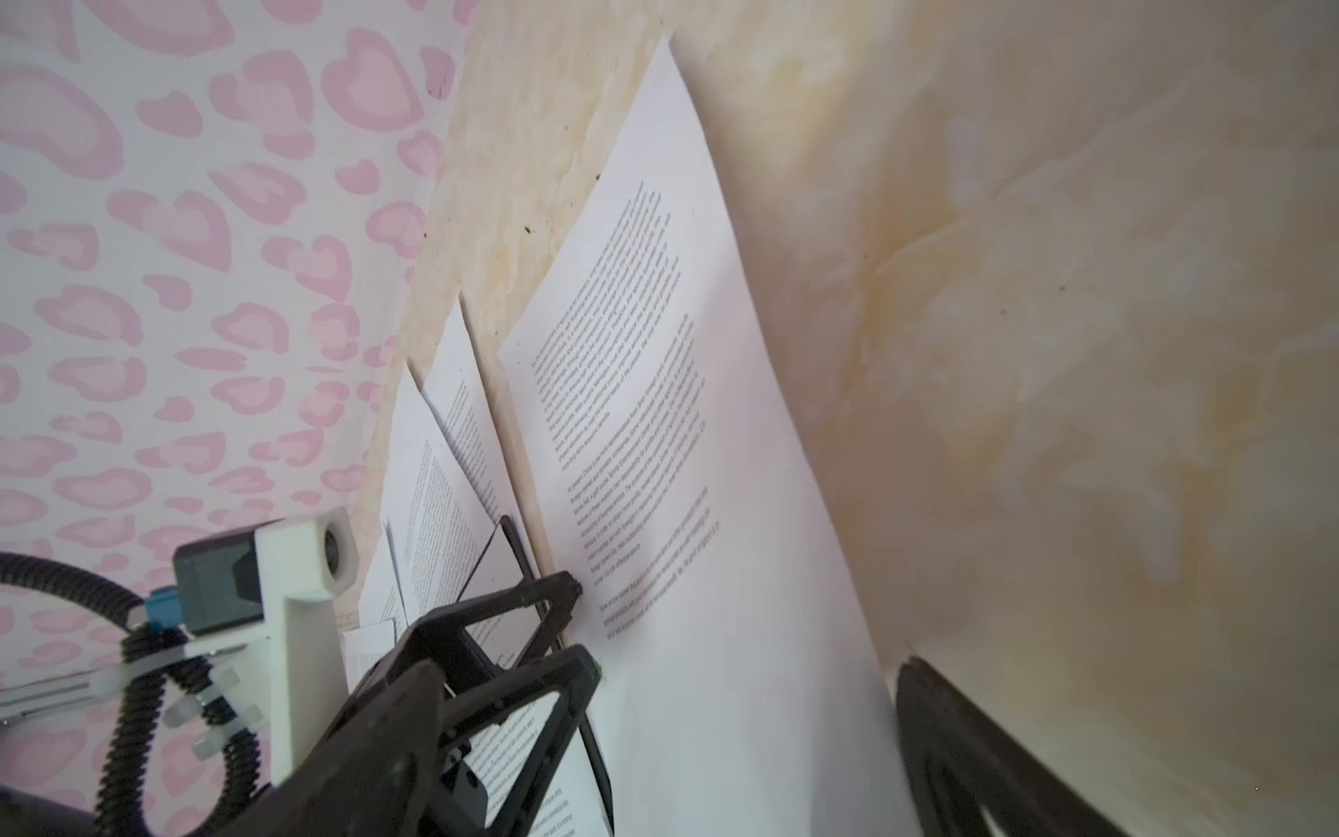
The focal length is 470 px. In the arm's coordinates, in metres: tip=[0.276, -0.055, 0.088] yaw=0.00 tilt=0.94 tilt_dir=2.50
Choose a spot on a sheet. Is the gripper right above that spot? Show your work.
Sheet: pixel (741, 710)
Where the gripper would land: (846, 597)
Offset right in the picture: about -0.042 m
Offset up in the picture: about -0.049 m
Picture right, in the arm's axes = (cos(yaw), sin(yaw)) = (cos(0.00), sin(0.00)) = (1.000, 0.000)
Picture up, in the arm's axes = (-sin(yaw), cos(yaw)) = (0.000, 1.000)
Move = offset right * picture right + offset up * picture up = -0.042 * (1.000, 0.000) + (-0.049) * (0.000, 1.000) = (-0.042, -0.049) m
Goal = tip + move = (0.276, -0.055) + (-0.042, -0.049) = (0.234, -0.104) m
Distance to move = sqrt((-0.042)^2 + (-0.049)^2) = 0.065 m
Lined up (within 0.02 m)? 0.065 >= 0.02, so no
